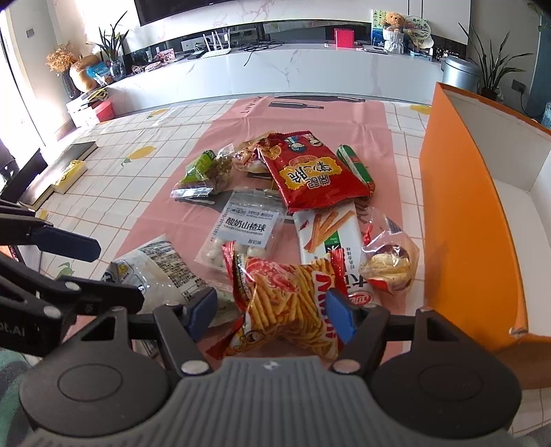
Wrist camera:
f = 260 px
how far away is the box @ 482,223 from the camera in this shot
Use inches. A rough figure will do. Around 4 in
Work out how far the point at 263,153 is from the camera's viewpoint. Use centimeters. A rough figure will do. Around 26 cm
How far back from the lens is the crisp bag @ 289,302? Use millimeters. Around 146 mm
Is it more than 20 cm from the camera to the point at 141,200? Yep
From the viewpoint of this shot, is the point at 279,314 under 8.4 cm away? Nope
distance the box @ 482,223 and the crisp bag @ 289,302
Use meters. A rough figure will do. Around 0.12 m
